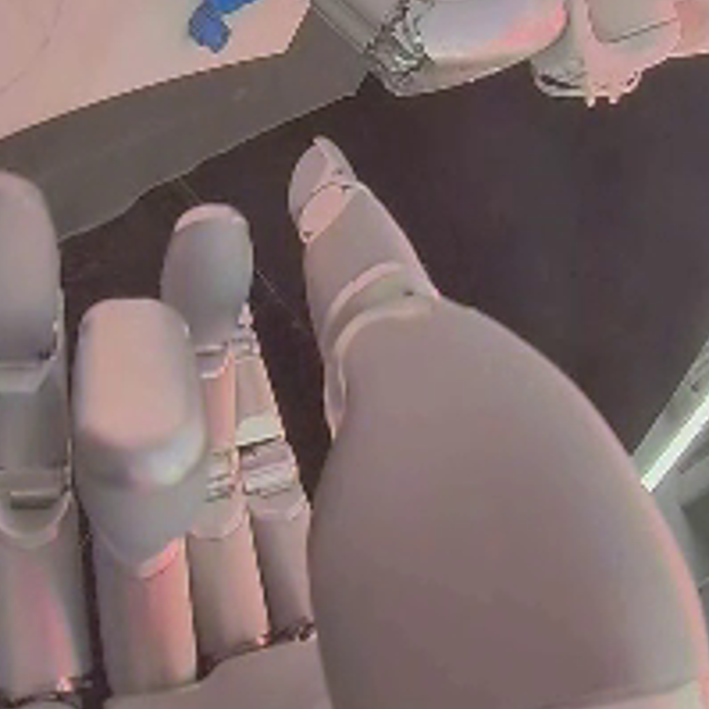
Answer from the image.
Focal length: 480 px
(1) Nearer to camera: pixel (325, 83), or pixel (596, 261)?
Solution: pixel (325, 83)
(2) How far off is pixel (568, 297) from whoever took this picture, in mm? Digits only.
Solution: 970
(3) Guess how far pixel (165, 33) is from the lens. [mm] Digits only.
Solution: 246
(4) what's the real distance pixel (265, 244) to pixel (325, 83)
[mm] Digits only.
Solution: 406
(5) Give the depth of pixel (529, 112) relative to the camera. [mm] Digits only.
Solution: 837
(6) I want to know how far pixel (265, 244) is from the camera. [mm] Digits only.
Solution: 972
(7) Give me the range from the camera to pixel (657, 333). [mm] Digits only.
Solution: 959
